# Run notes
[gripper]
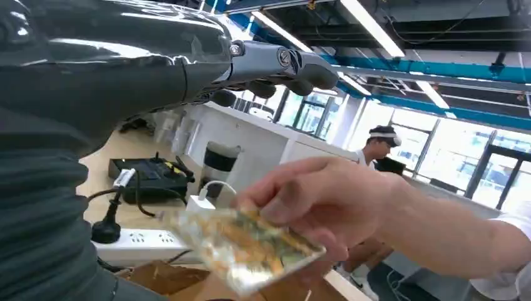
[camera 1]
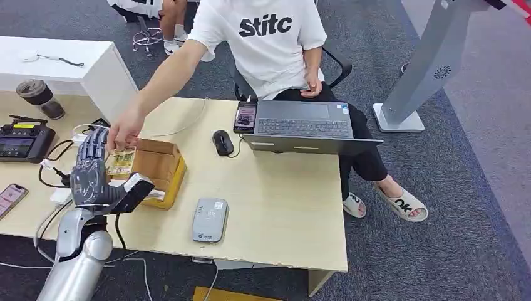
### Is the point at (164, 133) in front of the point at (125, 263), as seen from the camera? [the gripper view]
no

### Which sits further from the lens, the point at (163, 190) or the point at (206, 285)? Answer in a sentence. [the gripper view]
The point at (163, 190) is further away.

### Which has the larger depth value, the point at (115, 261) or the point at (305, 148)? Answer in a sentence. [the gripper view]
That would be the point at (305, 148).

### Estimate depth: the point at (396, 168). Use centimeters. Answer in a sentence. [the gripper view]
It's 228.0 cm away.

